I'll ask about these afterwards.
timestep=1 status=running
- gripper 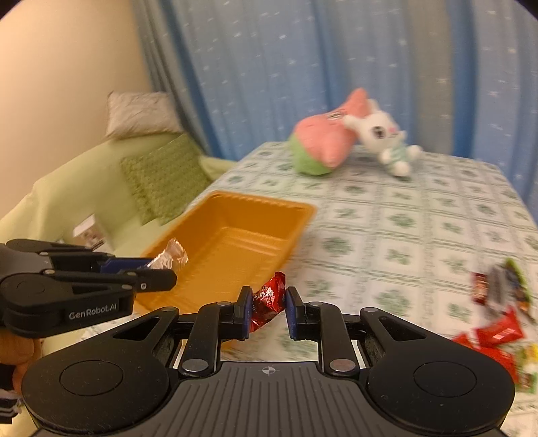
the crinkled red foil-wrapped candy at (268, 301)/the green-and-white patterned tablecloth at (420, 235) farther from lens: The green-and-white patterned tablecloth.
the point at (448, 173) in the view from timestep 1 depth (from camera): 50.4cm.
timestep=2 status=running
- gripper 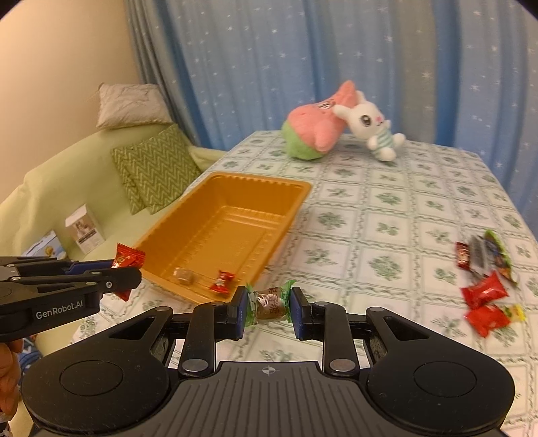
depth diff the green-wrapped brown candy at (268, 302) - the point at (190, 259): -28.5cm.
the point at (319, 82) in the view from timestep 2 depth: 87.1cm.
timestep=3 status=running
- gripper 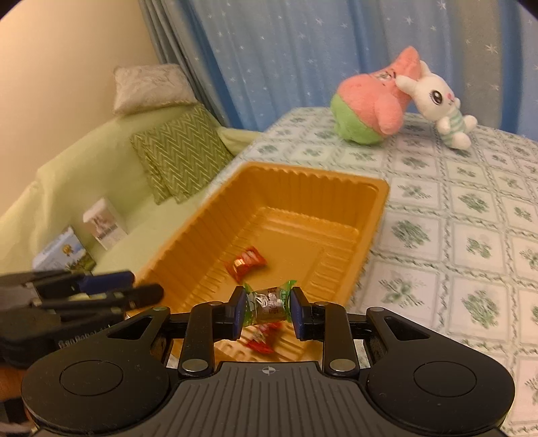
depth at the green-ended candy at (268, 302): 13.3cm.
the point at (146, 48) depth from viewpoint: 111.0cm.
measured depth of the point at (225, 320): 9.1cm.
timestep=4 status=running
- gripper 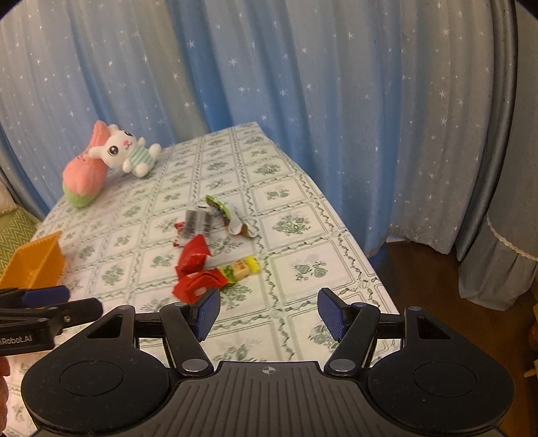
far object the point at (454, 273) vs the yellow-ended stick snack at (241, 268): The point at (454, 273).
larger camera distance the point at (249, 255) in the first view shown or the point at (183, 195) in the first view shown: The point at (183, 195) in the first view shown.
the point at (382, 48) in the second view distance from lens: 61.0cm.
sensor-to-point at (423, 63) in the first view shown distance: 48.6cm.
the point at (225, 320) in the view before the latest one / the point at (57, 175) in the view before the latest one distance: 121.5cm.
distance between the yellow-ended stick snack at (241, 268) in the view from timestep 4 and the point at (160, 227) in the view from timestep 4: 20.8cm.
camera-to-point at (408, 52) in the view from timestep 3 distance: 34.1cm.
